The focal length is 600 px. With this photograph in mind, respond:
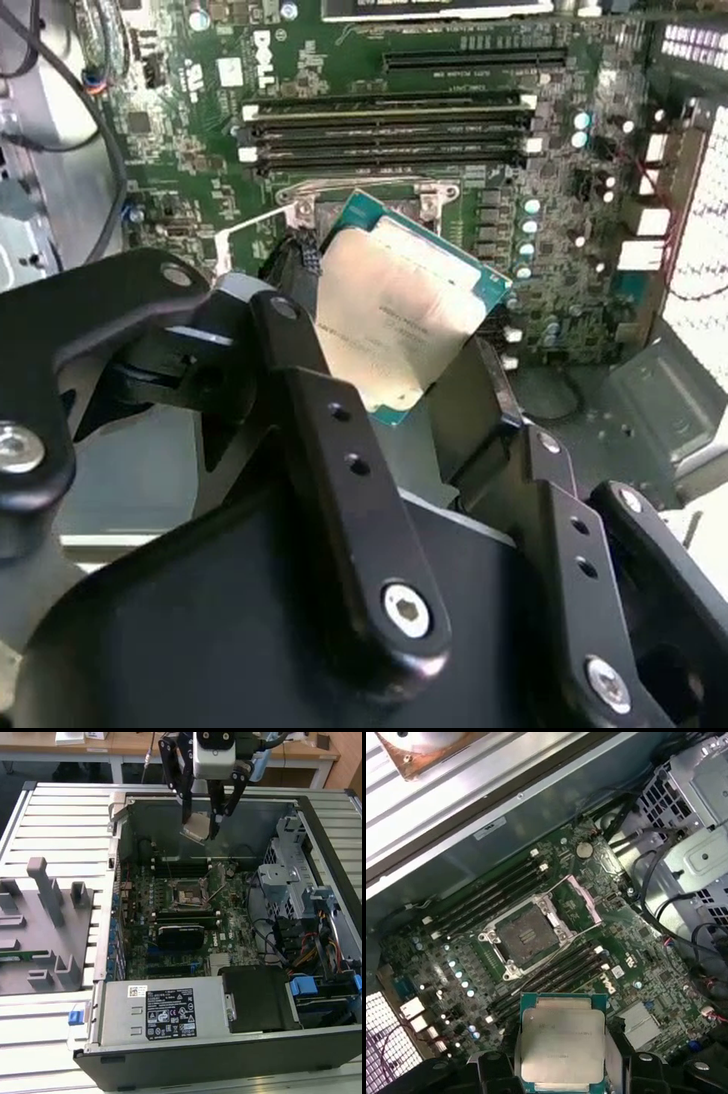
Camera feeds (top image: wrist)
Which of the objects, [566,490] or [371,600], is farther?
[566,490]

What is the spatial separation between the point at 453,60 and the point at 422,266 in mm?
200

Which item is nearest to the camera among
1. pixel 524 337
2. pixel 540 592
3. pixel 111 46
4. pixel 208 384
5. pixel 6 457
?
pixel 6 457

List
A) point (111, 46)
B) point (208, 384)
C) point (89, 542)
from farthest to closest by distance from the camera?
point (111, 46) → point (89, 542) → point (208, 384)

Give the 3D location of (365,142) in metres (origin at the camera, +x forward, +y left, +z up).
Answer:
(0.321, 0.000, 0.118)

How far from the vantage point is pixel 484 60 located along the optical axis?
0.978 feet

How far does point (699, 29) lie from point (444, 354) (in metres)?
0.21

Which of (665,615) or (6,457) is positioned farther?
(665,615)

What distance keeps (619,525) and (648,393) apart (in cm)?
23.1

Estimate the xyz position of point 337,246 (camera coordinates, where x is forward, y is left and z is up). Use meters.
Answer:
(0.143, 0.006, 0.028)

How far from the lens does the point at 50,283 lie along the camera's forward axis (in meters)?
0.09

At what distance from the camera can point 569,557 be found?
0.291ft

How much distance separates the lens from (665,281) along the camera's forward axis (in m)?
0.33

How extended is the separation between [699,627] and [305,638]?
0.07m

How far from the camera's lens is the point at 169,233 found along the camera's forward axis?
34.9 cm

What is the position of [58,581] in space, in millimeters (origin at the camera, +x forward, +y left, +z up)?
(64, 33, -24)

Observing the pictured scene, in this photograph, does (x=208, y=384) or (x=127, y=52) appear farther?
(x=127, y=52)

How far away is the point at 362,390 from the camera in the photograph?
166 mm

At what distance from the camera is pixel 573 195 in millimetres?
341

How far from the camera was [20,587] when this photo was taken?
0.201 ft

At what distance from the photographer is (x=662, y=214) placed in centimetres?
31.8

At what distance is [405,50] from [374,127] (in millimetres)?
39

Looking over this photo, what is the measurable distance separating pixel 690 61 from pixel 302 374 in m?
0.27
